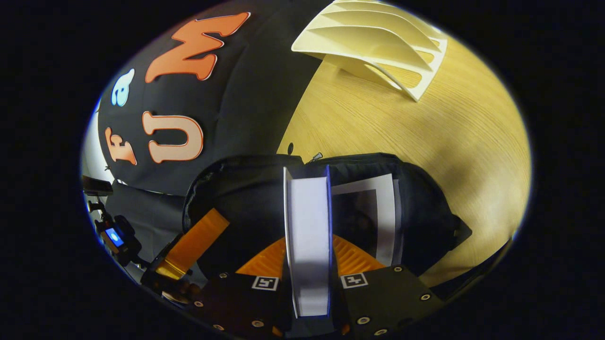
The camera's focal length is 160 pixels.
> Between the spot at (x=417, y=128) and the spot at (x=377, y=265), how far is it, in cm? Number only.
20.5
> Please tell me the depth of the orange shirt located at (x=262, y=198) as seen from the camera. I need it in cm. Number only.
Not found
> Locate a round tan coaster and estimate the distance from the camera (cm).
Round tan coaster not found
> For the pale wooden table located at (x=425, y=156) and the spot at (x=204, y=121), which is farther from the camera?
spot at (x=204, y=121)
> Camera-to-spot at (x=338, y=285) range, in cm? Number only.
6.1
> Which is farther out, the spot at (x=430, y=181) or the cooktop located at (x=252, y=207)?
Not found
